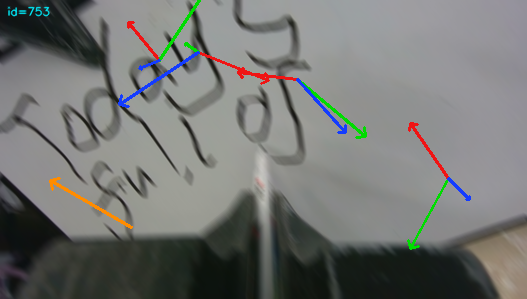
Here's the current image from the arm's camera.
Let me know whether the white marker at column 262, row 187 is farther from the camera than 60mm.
yes

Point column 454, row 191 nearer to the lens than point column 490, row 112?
no

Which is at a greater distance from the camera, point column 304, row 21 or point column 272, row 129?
Seen from the camera, of point column 304, row 21 and point column 272, row 129 the further one is point column 272, row 129.

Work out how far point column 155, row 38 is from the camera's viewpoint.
The camera sees point column 155, row 38 at a depth of 160mm.

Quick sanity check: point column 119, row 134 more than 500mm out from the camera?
no

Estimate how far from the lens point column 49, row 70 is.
Relative to the camera, point column 49, row 70 sits at a depth of 169mm.

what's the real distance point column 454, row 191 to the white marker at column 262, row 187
From point column 454, row 191 to the white marker at column 262, row 187 it is 153mm.

